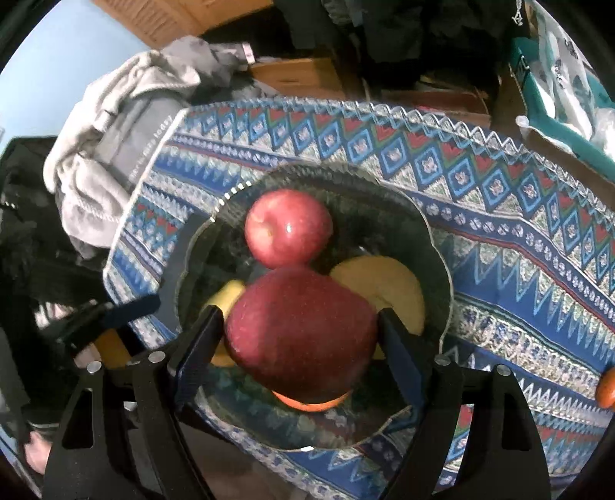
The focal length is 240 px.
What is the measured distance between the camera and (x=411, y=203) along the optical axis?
0.149 meters

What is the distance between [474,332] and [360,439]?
11.0cm

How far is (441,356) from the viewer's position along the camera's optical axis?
0.071 m

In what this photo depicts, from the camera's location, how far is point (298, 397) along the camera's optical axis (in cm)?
8.9

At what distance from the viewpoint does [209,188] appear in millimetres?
314

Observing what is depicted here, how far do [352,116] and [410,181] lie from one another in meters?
0.097

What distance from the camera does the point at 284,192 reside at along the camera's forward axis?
0.607 feet

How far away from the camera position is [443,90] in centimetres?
43.4

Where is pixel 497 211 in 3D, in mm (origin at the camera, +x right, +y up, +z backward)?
(168, 32, -145)

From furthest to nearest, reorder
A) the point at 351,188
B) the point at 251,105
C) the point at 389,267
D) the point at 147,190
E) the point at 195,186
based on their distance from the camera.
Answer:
the point at 147,190, the point at 195,186, the point at 251,105, the point at 351,188, the point at 389,267

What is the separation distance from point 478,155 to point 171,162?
0.434 meters

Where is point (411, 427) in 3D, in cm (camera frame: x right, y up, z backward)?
(8.8, -13.8, -12.9)

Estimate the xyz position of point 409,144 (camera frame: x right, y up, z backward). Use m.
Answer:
(0.109, 0.102, -0.197)

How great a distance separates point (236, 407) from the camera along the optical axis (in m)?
0.199

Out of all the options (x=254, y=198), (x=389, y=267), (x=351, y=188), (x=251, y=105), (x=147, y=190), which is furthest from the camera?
(x=147, y=190)

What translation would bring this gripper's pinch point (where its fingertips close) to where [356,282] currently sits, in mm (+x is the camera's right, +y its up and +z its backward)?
(35, 16, -13)

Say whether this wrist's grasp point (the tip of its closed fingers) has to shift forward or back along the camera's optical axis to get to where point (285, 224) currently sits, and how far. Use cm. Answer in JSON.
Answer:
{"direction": "forward", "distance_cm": 4.8}

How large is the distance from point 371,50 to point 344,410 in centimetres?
50.9

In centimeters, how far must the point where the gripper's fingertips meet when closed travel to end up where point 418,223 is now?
9.9

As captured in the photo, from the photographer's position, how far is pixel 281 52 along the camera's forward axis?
1.979 ft

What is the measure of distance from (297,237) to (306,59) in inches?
25.08

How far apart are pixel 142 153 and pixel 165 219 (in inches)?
7.56

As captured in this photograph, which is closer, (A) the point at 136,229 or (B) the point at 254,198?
(B) the point at 254,198

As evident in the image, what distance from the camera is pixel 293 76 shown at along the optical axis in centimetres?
60.7

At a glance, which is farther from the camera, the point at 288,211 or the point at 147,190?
the point at 147,190

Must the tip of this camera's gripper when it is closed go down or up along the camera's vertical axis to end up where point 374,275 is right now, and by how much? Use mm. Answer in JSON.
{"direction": "up", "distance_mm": 20}

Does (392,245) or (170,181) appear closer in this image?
(392,245)
